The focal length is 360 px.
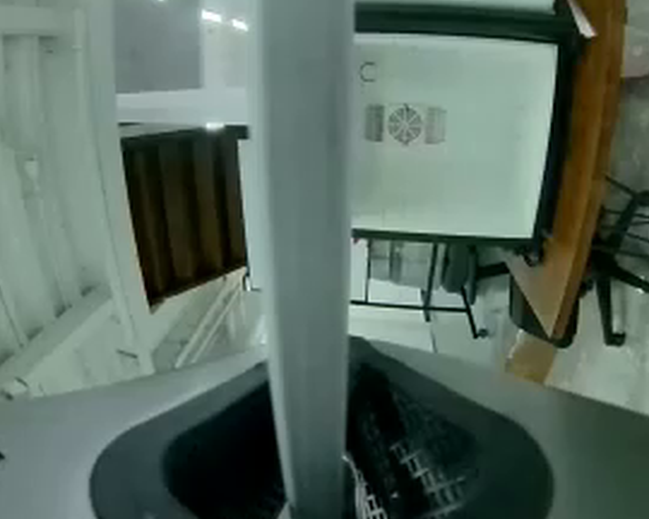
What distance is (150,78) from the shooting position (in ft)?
7.91

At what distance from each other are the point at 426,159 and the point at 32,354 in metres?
2.10

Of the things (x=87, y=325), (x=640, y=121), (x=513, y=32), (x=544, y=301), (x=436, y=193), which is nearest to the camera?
(x=513, y=32)

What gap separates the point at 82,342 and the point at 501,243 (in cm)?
221.9

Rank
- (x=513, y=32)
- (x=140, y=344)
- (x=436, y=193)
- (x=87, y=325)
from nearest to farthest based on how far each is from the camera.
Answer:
1. (x=513, y=32)
2. (x=436, y=193)
3. (x=87, y=325)
4. (x=140, y=344)

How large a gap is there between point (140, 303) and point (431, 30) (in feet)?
8.02

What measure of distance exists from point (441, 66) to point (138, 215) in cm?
219.4

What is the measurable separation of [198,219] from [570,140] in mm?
2684

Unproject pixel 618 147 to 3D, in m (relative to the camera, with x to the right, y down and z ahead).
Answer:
(1.323, -0.422, 1.304)

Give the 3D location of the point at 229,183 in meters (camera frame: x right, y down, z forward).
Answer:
(-0.754, -0.577, 2.772)

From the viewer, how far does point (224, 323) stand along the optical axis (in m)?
3.72

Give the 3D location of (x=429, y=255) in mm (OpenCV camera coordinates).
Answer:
(881, -11, 3050)

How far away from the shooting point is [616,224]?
3.982ft

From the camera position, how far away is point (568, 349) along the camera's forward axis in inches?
71.12

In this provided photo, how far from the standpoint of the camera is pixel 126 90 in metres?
2.22

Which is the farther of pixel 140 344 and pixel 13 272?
pixel 140 344

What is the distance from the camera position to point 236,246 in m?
3.11

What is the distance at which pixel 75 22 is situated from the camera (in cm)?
138.0

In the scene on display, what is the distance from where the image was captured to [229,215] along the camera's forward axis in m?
2.92

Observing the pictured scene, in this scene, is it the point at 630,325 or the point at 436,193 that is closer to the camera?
the point at 436,193

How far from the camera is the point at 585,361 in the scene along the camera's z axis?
5.419 ft

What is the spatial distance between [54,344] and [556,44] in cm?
241.5

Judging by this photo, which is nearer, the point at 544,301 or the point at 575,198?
the point at 575,198
